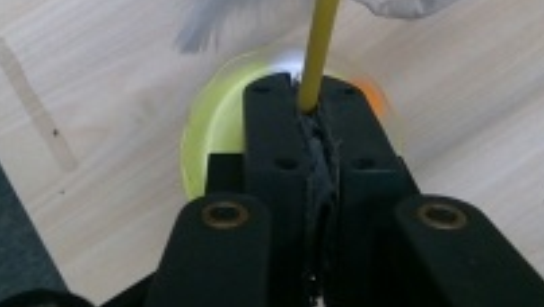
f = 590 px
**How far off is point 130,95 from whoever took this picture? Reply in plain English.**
The camera's distance to point 130,95 comes out to 12.3 in.

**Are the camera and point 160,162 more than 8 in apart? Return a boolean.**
true

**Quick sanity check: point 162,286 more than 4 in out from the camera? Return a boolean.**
false

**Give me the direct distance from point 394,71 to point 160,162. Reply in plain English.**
Going straight from point 394,71 to point 160,162 covers 5.2 in.

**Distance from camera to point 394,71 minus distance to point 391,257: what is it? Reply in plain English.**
Taking point 391,257 as the reference, point 394,71 is farther away by 9.2 in.

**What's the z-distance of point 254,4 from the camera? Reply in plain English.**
From the lens, point 254,4 is about 12.2 in away.

